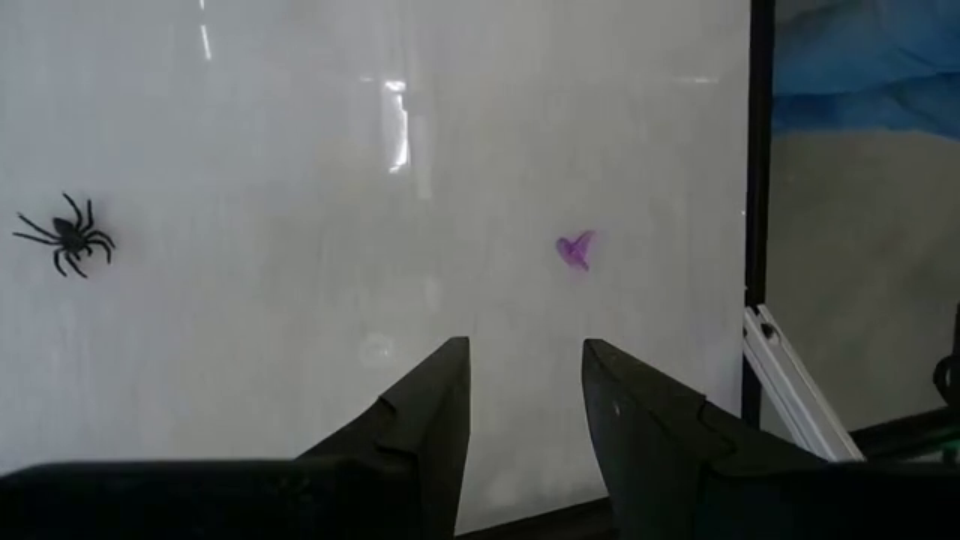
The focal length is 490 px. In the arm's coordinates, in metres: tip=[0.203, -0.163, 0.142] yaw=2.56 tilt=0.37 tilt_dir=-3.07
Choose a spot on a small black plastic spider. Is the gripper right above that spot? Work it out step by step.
Small black plastic spider: at (75, 237)
Going straight down, the gripper lands at: (421, 277)
Offset right in the picture ≈ -0.147 m
Offset up in the picture ≈ 0.023 m
Picture right, in the arm's axes = (cos(yaw), sin(yaw)) = (cos(2.56), sin(2.56)) = (-0.836, 0.549)
Picture up, in the arm's axes = (-sin(yaw), cos(yaw)) = (-0.549, -0.836)
Move = offset right × picture right + offset up × picture up = -0.147 × (-0.836, 0.549) + 0.023 × (-0.549, -0.836) = (0.110, -0.100) m
Target = tip + move = (0.203, -0.163) + (0.110, -0.100) = (0.313, -0.263) m
Length of the move = √(0.110² + (-0.100)²) = 0.149 m
Lined up (within 0.02 m)? 0.149 ≥ 0.02, so no
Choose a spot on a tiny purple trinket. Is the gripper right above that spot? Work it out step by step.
Tiny purple trinket: at (572, 249)
Going straight down, the gripper lands at: (421, 277)
Offset right in the picture ≈ 0.084 m
Offset up in the picture ≈ 0.012 m
Picture right, in the arm's axes = (cos(yaw), sin(yaw)) = (cos(2.56), sin(2.56)) = (-0.836, 0.549)
Picture up, in the arm's axes = (-sin(yaw), cos(yaw)) = (-0.549, -0.836)
Move = offset right × picture right + offset up × picture up = 0.084 × (-0.836, 0.549) + 0.012 × (-0.549, -0.836) = (-0.077, 0.036) m
Target = tip + move = (0.203, -0.163) + (-0.077, 0.036) = (0.126, -0.127) m
Length of the move = √((-0.077)² + 0.036²) = 0.085 m
Lined up (within 0.02 m)? 0.085 ≥ 0.02, so no
